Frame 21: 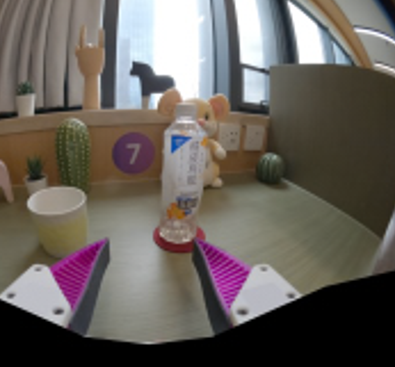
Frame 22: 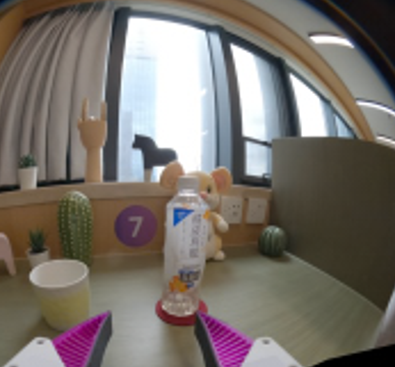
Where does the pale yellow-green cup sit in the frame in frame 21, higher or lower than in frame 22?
higher
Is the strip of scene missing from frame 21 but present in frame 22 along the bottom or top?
top
